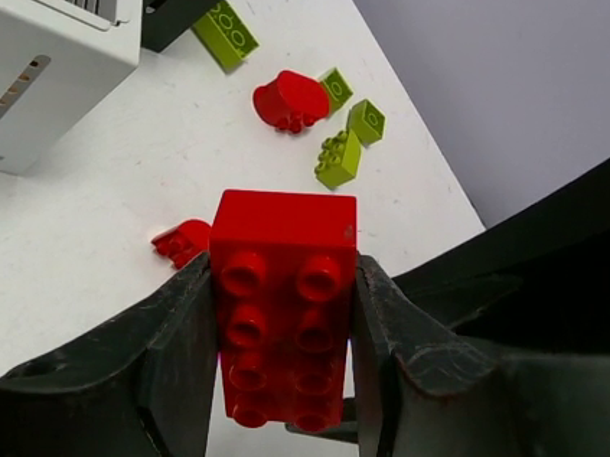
What depth does the camera see the red lego @ (x=284, y=286) at?
[1] 568 millimetres [2] 209 millimetres [3] 127 millimetres [4] 344 millimetres
3
So how far away from us is point (x=496, y=15) in this picture?
[1] 646 millimetres [2] 426 millimetres [3] 281 millimetres
1
What's the depth to point (x=270, y=167)?
[1] 469 millimetres [2] 904 millimetres
1
Quick one: depth of point (x=372, y=136)?
[1] 565 millimetres [2] 308 millimetres
1
